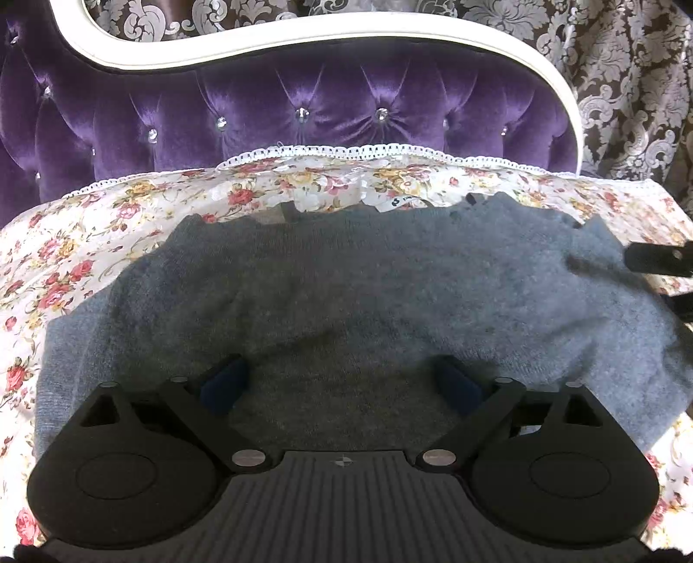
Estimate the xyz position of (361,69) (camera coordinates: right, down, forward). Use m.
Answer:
(0.023, -0.250, 0.300)

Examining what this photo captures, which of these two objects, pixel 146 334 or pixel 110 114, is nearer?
pixel 146 334

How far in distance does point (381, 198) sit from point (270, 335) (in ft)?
0.507

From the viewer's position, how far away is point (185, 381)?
0.310ft

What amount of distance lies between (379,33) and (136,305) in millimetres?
373

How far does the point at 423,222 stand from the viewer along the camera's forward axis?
0.736ft

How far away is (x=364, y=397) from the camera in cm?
12.6

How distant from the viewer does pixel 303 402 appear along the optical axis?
122mm

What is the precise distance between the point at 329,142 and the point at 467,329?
274 mm

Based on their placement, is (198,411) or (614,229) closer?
(198,411)

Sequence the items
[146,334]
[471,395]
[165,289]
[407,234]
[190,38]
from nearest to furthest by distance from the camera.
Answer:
[471,395] → [146,334] → [165,289] → [407,234] → [190,38]

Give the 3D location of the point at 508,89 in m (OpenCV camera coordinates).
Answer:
(0.224, -0.269, 0.326)

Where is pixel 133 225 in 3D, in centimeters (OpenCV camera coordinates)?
(-17.0, -5.4, 22.2)

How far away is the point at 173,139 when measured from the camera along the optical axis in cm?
31.0

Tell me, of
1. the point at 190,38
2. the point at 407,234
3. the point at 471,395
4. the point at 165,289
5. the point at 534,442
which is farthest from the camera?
the point at 190,38

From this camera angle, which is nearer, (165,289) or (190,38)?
(165,289)

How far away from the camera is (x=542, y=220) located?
0.243 m

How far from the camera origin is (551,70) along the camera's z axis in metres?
0.324

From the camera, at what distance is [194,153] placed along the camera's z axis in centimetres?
32.5

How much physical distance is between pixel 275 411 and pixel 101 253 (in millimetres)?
193

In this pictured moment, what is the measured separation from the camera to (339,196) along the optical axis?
24.8cm

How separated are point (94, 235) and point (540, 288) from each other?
340 millimetres

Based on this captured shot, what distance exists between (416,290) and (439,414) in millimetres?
73
